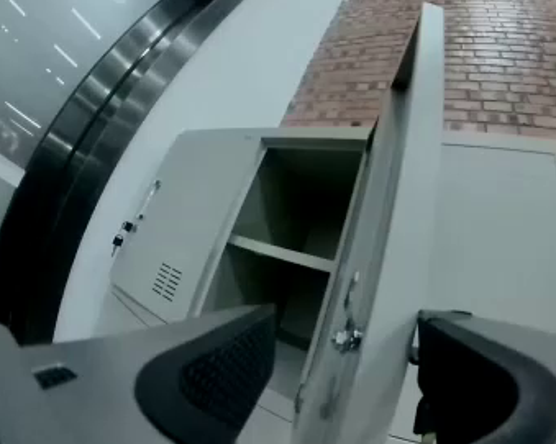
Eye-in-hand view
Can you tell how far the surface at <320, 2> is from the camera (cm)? 122.5 cm
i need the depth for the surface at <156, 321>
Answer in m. 0.484 m
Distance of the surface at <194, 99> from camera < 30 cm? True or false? false
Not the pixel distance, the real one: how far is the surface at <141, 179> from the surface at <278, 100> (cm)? 72.3 cm
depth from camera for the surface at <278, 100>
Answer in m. 1.101 m
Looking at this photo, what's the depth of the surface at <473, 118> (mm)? 710 mm
